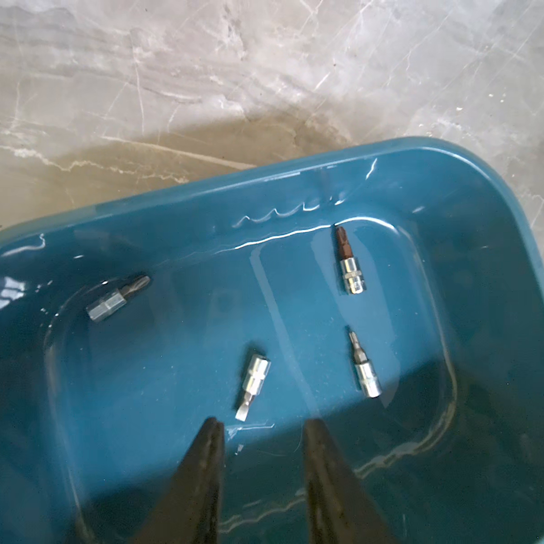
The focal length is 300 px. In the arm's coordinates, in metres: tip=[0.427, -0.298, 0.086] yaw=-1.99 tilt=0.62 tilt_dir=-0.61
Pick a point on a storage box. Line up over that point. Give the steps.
Storage box: pixel (481, 212)
Spot straight below the gripper: (241, 379)
Error right in the image ≈ 0.110 m
Error up in the image ≈ 0.078 m
Image right, in the arm's axes = (cos(yaw), sin(yaw)) = (cos(-1.99), sin(-1.99)) = (-0.407, -0.913)
Image up, in the arm's axes = (-sin(yaw), cos(yaw)) = (0.913, -0.407)
Move = error right · image right + error up · image up = 0.110 · (-0.407, -0.913) + 0.078 · (0.913, -0.407) = (0.026, -0.132) m
Goal = tip + move = (0.427, -0.298) + (0.026, -0.132) = (0.453, -0.430) m
Length of the move = √(0.026² + (-0.132)²) = 0.135 m
Lined up before moving (within 0.02 m)? 0.135 ≥ 0.02, so no
